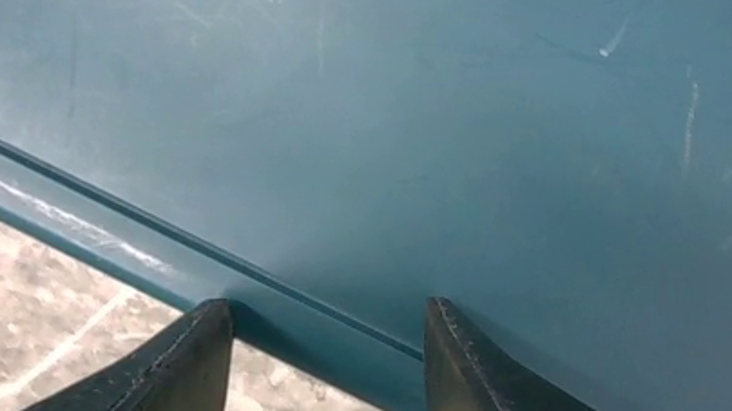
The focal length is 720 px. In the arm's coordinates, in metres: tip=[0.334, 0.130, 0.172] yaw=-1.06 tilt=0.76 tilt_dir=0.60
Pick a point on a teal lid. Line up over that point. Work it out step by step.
Teal lid: pixel (390, 29)
Spot straight below the gripper: (324, 312)
Error right in the picture ≈ 0.013 m
Error up in the picture ≈ 0.058 m
Picture right, in the arm's axes = (cos(yaw), sin(yaw)) = (cos(-1.06), sin(-1.06)) = (0.489, -0.872)
Picture up, in the arm's axes = (-sin(yaw), cos(yaw)) = (0.872, 0.489)
Move = error right × picture right + error up × picture up = 0.013 × (0.489, -0.872) + 0.058 × (0.872, 0.489) = (0.057, 0.017) m
New position = tip + move = (0.334, 0.130) + (0.057, 0.017) = (0.391, 0.147) m
Length of the move = √(0.057² + 0.017²) = 0.059 m
Lined up to begin with (within 0.02 m)? 0.059 ≥ 0.02, so no
